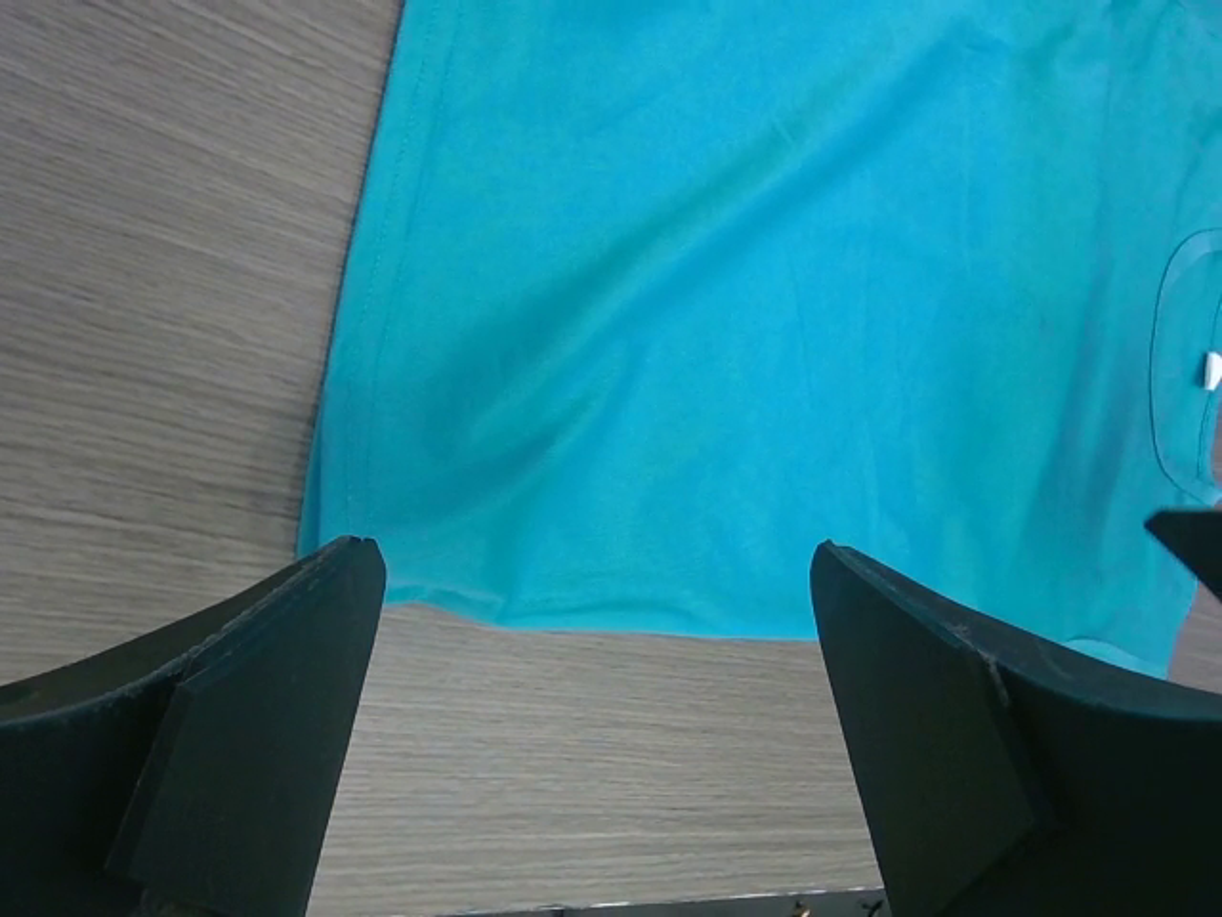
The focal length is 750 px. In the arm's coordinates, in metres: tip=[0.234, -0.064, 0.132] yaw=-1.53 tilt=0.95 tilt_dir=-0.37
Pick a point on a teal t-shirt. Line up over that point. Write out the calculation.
Teal t-shirt: pixel (722, 287)
Spot straight below the gripper: (429, 506)
Offset right in the image ≈ 0.120 m
Offset up in the image ≈ 0.083 m
Image right, in the arm's axes = (cos(yaw), sin(yaw)) = (cos(-1.53), sin(-1.53)) = (0.041, -0.999)
Image up, in the arm's axes = (-sin(yaw), cos(yaw)) = (0.999, 0.041)
Move = offset right × image right + offset up × image up = 0.120 × (0.041, -0.999) + 0.083 × (0.999, 0.041) = (0.088, -0.116) m
Goal = tip + move = (0.234, -0.064) + (0.088, -0.116) = (0.322, -0.180) m
Distance to move = √(0.088² + (-0.116)²) = 0.146 m
Lined up before moving (within 0.02 m)? 0.146 ≥ 0.02, so no
